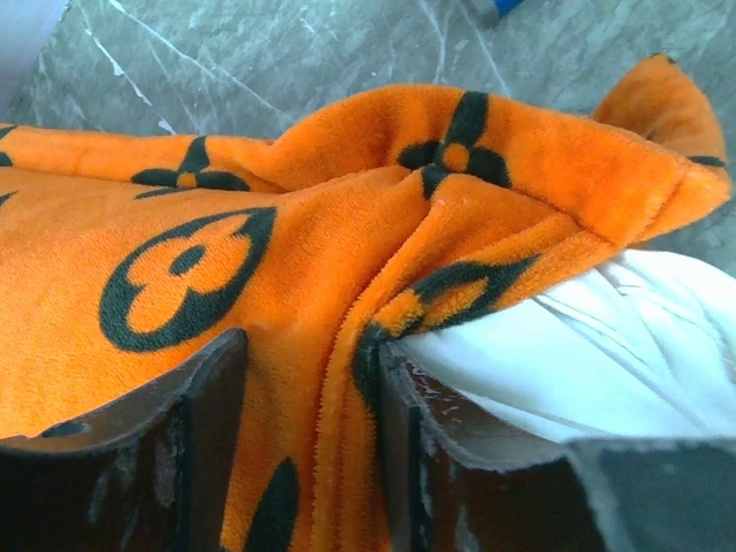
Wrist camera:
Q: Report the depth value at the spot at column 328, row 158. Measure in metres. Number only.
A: 0.195
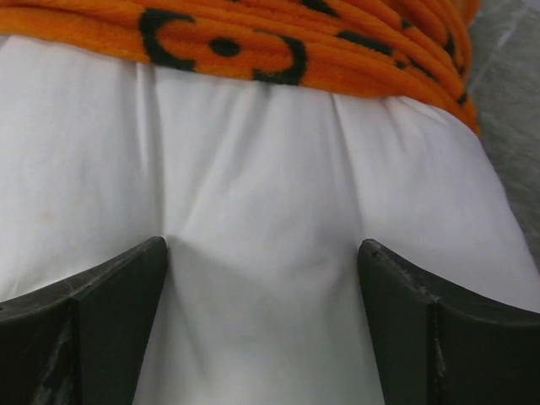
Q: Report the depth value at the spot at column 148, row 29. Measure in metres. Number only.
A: 0.163
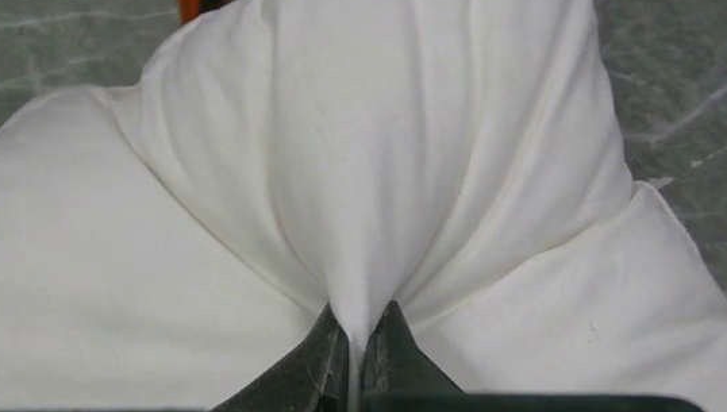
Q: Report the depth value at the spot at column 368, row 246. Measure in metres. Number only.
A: 0.145
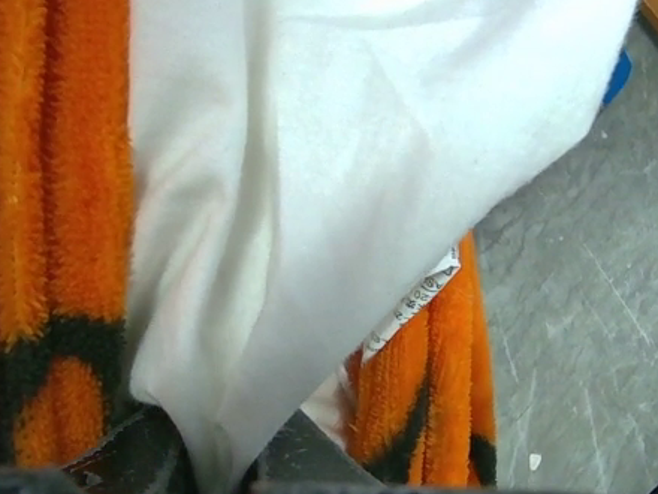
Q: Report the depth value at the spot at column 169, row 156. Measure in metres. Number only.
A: 0.107
